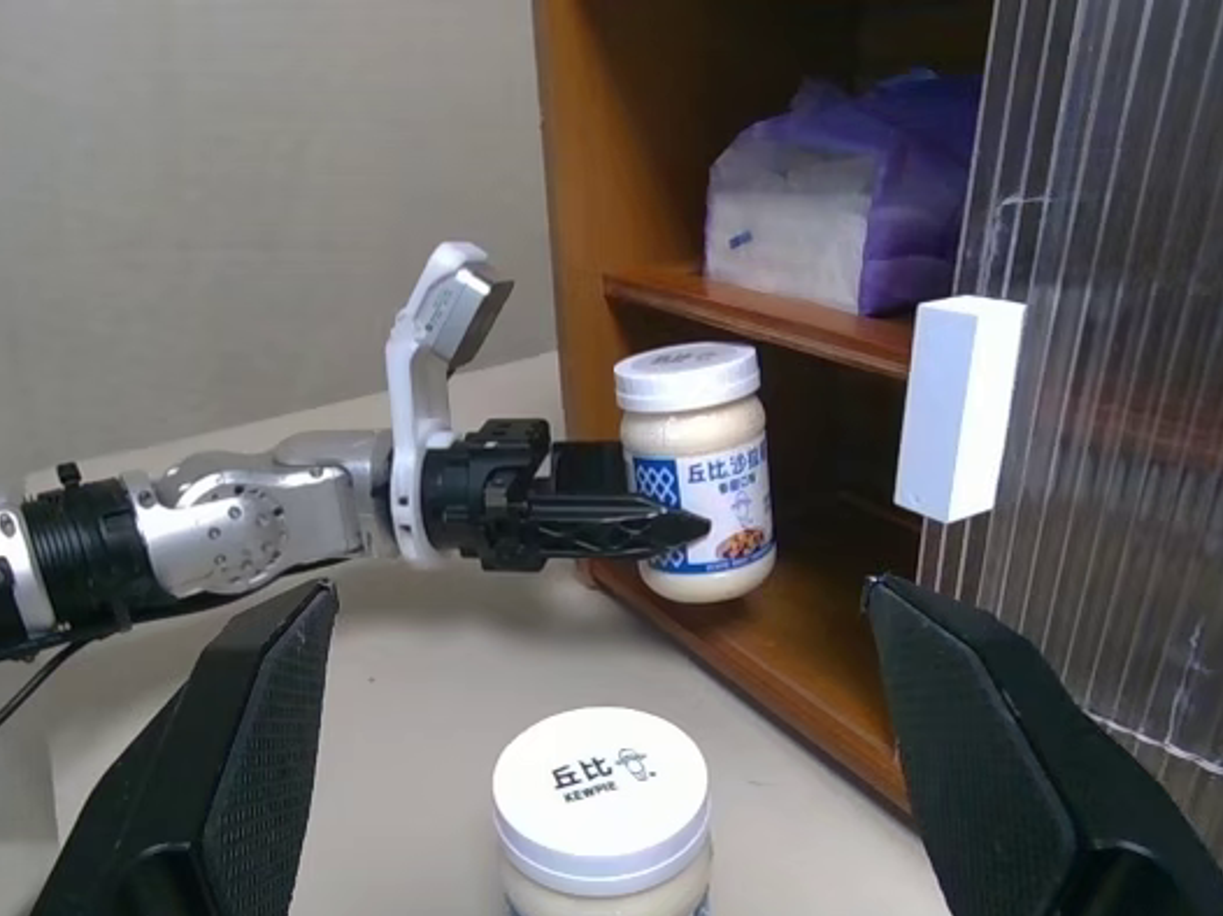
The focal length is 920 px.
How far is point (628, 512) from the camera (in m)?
0.354
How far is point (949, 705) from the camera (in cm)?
8.9
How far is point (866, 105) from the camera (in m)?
0.322
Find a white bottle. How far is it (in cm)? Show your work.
Location: (598, 789)
Opposite edges: (503, 865), (710, 856)
Span in the image = √((710 − 503)² + (865 − 856)²) = 207 px
True span ≈ 5.2 cm
Depth = focal length × true span / span in the image = 920 × 5.2 / 207 = 23.1 cm
